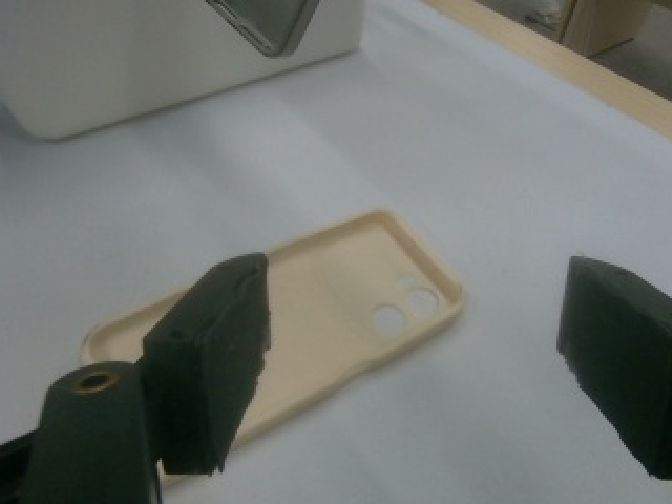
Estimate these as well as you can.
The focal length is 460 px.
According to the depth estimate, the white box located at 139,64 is 30.2 cm from the camera.
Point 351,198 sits 28.2 cm from the camera.
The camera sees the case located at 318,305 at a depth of 23.2 cm.
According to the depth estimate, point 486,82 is 36.6 cm from the camera.
